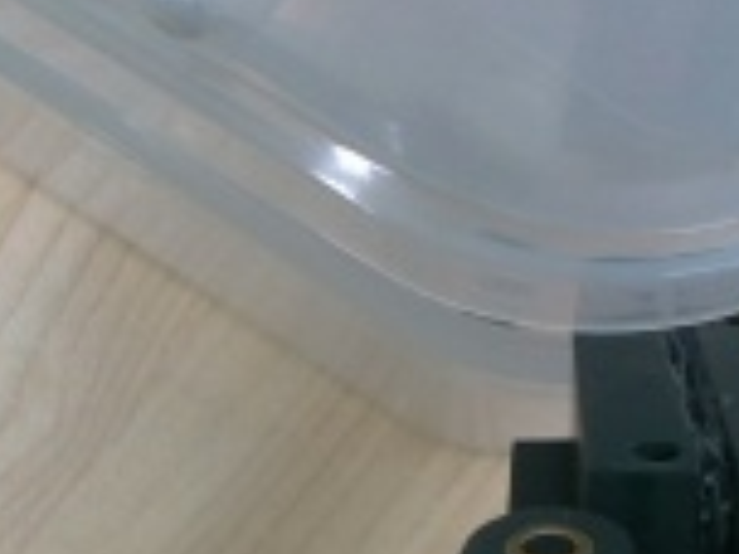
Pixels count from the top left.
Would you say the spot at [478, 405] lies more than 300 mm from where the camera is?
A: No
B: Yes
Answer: A
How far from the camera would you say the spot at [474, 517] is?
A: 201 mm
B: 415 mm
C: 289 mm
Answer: A
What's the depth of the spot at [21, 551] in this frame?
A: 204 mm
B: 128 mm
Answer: A
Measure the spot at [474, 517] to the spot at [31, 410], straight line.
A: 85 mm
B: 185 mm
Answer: A
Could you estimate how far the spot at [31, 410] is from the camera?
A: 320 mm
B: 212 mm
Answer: B
